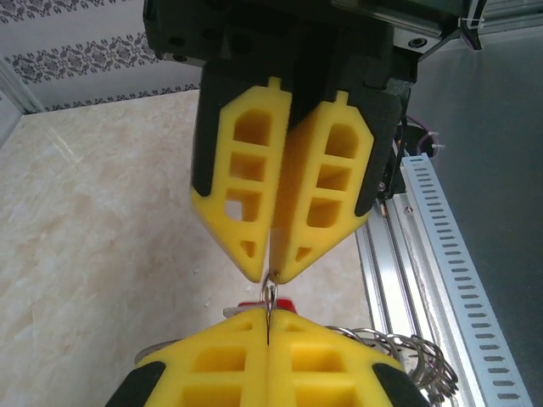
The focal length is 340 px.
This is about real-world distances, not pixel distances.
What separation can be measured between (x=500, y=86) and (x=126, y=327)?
2.295 feet

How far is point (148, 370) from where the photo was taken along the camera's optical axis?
0.062m

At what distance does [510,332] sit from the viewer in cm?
34.4

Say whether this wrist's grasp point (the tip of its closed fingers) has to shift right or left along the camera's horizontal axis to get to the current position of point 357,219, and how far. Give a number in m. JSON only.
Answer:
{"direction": "right", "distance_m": 0.030}

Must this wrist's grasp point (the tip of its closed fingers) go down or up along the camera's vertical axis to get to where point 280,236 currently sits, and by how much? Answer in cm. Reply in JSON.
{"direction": "up", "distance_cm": 2.3}

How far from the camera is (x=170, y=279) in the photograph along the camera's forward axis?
45.0 centimetres

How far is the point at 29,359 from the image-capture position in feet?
1.355

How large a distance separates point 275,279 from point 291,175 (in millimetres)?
37

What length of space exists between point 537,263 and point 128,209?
0.564m

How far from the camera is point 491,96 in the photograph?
1.840 ft

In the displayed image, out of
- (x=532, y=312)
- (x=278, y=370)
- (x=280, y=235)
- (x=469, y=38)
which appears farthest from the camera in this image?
(x=469, y=38)

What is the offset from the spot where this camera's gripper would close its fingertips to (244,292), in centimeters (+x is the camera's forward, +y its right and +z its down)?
(32.8, -2.7, 7.5)

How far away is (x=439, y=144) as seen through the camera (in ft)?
1.686

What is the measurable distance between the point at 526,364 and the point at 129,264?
0.482 m

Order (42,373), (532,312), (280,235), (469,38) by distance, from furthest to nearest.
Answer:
(469,38) > (42,373) > (532,312) > (280,235)

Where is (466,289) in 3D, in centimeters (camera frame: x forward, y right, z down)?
(37.8, 22.9, 9.5)

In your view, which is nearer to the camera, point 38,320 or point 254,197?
point 254,197

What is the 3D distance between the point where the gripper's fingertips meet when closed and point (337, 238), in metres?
0.038

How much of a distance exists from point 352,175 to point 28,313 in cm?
52.0

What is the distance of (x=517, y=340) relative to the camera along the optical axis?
1.113 ft

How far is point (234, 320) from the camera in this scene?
0.274 feet

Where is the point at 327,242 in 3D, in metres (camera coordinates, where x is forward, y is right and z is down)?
(0.111, 0.021, 0.012)

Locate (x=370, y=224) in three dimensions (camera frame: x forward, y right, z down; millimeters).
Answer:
(454, 142, 24)

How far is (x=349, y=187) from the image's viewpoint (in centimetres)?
10.8

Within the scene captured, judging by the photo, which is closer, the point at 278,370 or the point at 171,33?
the point at 278,370

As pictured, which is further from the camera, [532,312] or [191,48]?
[532,312]

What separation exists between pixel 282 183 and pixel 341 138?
29 mm
